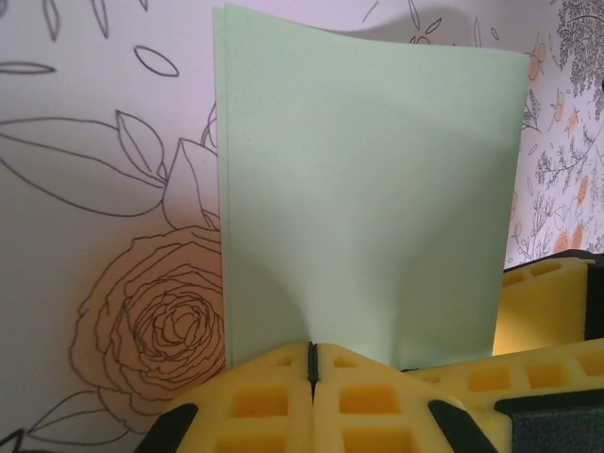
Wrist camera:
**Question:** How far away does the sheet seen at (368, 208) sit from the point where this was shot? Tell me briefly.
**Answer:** From the lens, the sheet seen at (368, 208) is about 96 mm away.

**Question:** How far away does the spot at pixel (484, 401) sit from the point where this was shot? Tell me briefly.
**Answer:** From the lens, the spot at pixel (484, 401) is about 79 mm away.

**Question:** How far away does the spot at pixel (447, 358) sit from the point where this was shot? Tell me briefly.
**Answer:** From the lens, the spot at pixel (447, 358) is about 125 mm away.

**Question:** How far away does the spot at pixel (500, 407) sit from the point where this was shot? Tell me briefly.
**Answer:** From the lens, the spot at pixel (500, 407) is about 75 mm away.

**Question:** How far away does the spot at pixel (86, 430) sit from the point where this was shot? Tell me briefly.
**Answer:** From the lens, the spot at pixel (86, 430) is about 63 mm away.

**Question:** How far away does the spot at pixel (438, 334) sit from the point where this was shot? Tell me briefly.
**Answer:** From the lens, the spot at pixel (438, 334) is about 121 mm away.

